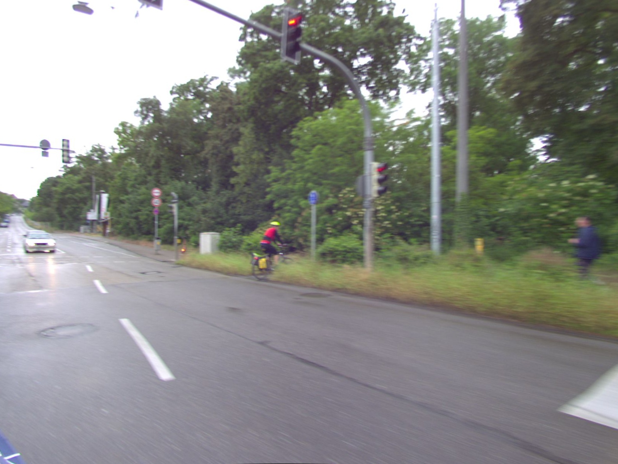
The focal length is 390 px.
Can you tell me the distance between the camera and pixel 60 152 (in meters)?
19.6

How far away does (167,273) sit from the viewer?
517 inches

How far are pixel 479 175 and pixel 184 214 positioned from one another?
2260 cm

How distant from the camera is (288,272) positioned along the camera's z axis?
11.3m

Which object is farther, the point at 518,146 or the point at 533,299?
the point at 518,146

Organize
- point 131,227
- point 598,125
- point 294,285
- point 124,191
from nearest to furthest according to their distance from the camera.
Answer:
point 294,285
point 598,125
point 131,227
point 124,191

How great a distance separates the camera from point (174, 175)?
39228 millimetres

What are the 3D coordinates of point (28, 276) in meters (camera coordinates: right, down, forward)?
(-8.69, 1.35, 11.43)

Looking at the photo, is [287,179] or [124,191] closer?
[287,179]

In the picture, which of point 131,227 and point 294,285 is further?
point 131,227

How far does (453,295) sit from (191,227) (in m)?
26.1

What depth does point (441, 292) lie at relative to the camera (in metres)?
7.82

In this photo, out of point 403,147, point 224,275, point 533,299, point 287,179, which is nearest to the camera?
point 533,299

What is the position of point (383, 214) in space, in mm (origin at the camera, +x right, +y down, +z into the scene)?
(3180, -722, 16683)

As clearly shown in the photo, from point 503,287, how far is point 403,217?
10.5 metres

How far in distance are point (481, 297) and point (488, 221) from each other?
24.0 meters

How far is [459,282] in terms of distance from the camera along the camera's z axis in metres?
7.52

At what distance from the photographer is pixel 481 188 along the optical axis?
19.2 meters

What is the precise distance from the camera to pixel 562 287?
6.30 meters

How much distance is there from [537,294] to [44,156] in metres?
21.8

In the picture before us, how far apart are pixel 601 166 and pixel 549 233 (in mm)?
6658

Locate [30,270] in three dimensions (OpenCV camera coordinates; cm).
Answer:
(-987, 133, 1309)

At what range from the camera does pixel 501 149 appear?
1431 inches
